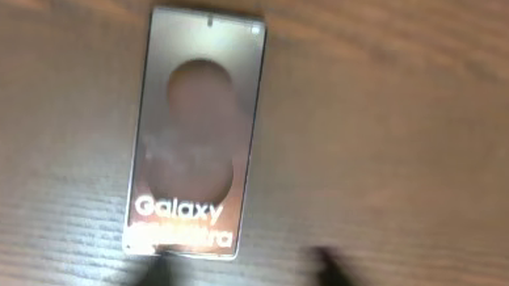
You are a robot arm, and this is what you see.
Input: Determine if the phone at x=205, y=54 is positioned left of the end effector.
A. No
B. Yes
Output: B.
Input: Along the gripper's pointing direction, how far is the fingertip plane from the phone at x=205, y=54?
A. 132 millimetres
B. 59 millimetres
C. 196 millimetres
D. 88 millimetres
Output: C.
